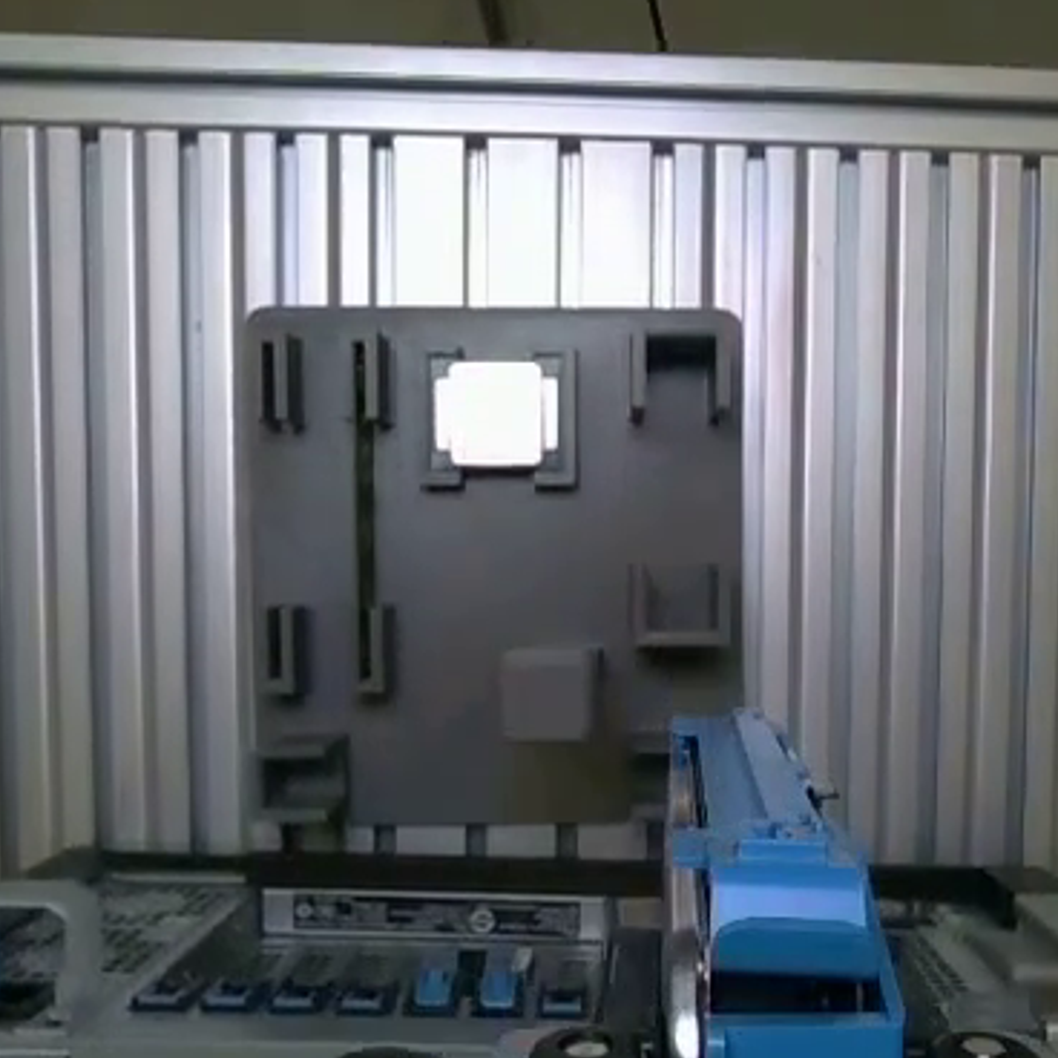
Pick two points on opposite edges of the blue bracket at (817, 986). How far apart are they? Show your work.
True size: about 2.1 cm
Endpoints: (711, 997), (894, 979)
Apparent size = sqrt((894 - 711)^2 + (997 - 979)^2) = 184 px
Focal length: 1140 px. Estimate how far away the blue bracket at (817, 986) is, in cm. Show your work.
Distance = focal length * true size / apparent size = 1140 * 2.1 / 184 = 13.0 cm
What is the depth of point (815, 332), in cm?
48.8
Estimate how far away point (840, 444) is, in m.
0.494
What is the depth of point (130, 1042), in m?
0.319
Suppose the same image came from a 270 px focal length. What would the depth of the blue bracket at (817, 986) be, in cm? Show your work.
Distance = focal length * true size / apparent size = 270 * 2.1 / 184 = 3.1 cm
